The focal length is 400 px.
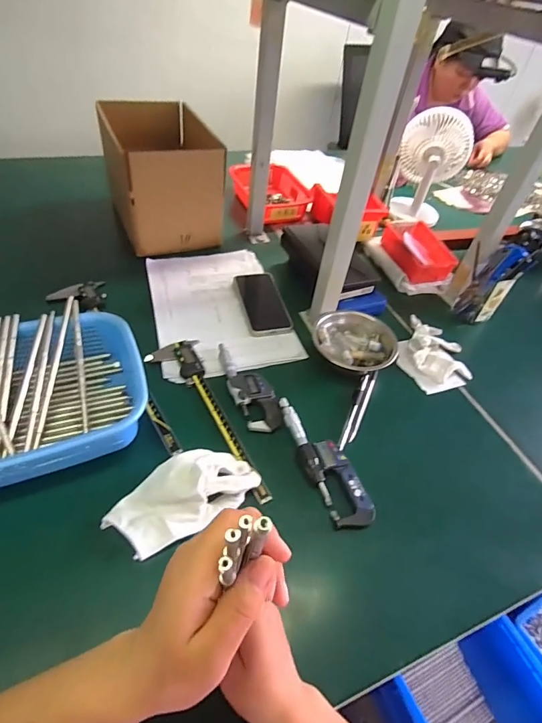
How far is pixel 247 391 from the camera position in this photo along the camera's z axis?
0.54 m

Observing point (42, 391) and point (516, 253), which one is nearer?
point (42, 391)

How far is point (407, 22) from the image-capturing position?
1.225 ft

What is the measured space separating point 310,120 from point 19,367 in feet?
4.76

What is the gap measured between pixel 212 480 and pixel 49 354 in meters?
0.27

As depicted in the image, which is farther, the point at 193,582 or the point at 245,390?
the point at 245,390

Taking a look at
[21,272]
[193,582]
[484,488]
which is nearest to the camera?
[193,582]

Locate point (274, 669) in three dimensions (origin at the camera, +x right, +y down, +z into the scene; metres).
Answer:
(0.002, 0.237, 0.304)

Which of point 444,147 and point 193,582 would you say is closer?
point 193,582

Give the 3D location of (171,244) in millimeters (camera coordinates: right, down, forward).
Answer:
(-190, -224, 759)

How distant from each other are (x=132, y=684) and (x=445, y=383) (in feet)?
1.79

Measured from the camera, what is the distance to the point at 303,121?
4.996 ft

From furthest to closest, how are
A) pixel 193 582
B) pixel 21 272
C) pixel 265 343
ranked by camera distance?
pixel 21 272, pixel 265 343, pixel 193 582

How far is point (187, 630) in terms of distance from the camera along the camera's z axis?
0.20m

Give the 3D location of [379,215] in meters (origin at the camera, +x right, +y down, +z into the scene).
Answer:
(0.233, -0.311, 0.848)

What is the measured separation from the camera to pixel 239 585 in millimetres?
206

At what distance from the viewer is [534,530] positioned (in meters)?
0.46

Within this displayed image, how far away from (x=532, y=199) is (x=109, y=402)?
4.092 feet

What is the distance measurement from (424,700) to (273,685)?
693 mm

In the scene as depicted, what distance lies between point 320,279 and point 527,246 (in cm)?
36.0

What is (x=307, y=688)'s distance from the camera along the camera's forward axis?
318 millimetres

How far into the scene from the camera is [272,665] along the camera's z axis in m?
0.30

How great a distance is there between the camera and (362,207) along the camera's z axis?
0.51m
